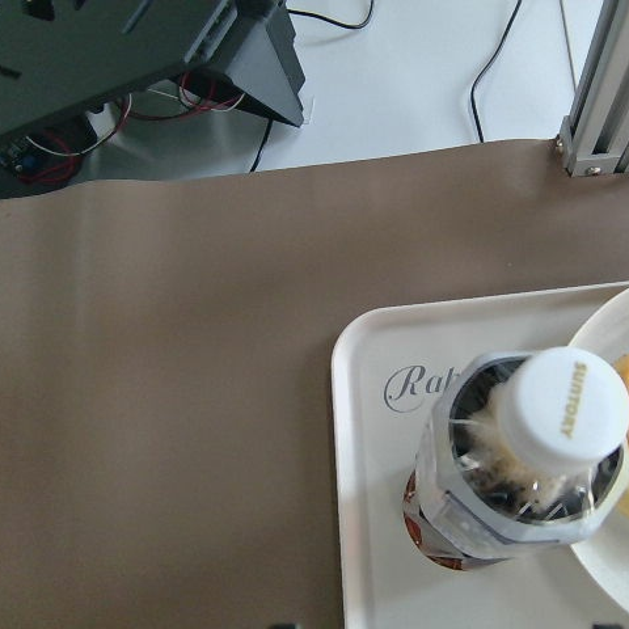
Input: Say the depth of the cap at <562, 409>.
[A] 7 in
[B] 14 in
Output: A
